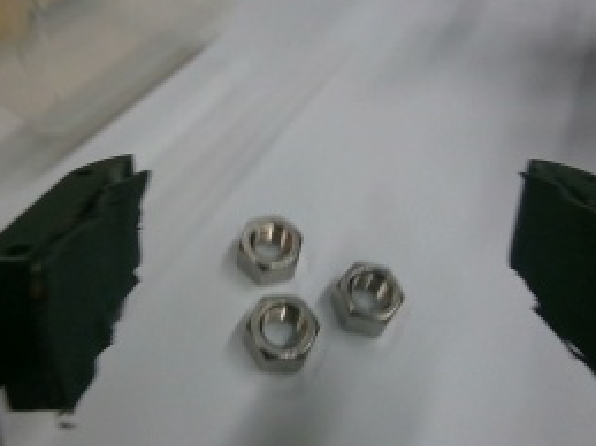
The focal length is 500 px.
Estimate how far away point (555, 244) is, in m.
0.086
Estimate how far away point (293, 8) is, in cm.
30.0
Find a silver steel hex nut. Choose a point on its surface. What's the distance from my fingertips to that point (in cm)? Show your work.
Where the fingertips would meet: pixel (323, 203), depth: about 11.4 cm
Silver steel hex nut: pixel (268, 249), depth: about 18.2 cm
Forward = object depth - fingertip depth = 18.2 - 11.4 = 6.8 cm
Right of the fingertips: about -1.4 cm
Down from the fingertips: about 2.1 cm
Total distance = sqrt(forward^2 + right^2 + down^2) = sqrt(6.8^2 + (-1.4)^2 + 2.1^2) = 7.3 cm
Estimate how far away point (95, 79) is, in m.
0.186
